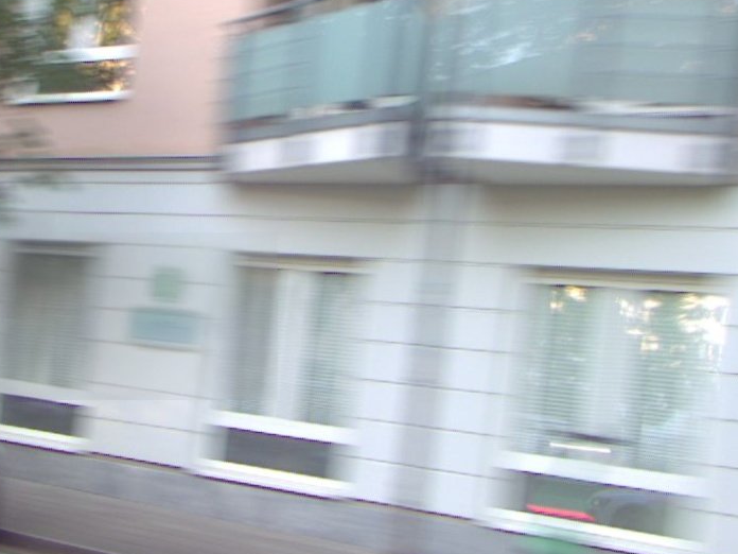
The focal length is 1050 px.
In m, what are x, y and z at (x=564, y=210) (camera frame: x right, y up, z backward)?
(1.47, 0.46, -8.49)

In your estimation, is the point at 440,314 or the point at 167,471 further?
the point at 167,471

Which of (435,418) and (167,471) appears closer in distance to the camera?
(435,418)

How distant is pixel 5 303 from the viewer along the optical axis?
1084 cm

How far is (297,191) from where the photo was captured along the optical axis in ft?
30.9

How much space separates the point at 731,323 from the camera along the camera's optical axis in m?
7.93

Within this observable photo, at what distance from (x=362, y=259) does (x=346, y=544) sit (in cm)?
233

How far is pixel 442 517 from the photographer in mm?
8487

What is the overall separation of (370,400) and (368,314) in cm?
70

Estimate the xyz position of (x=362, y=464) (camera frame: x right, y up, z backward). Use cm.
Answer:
(-6, -152, -882)

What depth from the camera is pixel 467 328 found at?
8646 millimetres

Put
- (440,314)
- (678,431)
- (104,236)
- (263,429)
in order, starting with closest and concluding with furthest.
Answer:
(678,431) < (440,314) < (263,429) < (104,236)

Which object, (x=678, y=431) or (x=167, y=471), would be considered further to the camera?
(x=167, y=471)

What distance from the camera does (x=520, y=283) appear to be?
8.54 metres

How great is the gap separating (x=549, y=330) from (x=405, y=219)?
4.80ft

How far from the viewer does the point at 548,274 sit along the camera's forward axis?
28.3ft

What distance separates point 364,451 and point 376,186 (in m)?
2.16

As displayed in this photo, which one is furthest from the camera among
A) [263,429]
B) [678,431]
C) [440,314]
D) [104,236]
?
[104,236]

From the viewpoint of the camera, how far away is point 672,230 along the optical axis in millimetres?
8157

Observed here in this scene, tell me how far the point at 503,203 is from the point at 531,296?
0.75m

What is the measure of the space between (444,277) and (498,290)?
44cm

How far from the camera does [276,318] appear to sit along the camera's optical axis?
960 cm

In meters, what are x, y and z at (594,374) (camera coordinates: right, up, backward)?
(1.72, -0.75, -8.46)
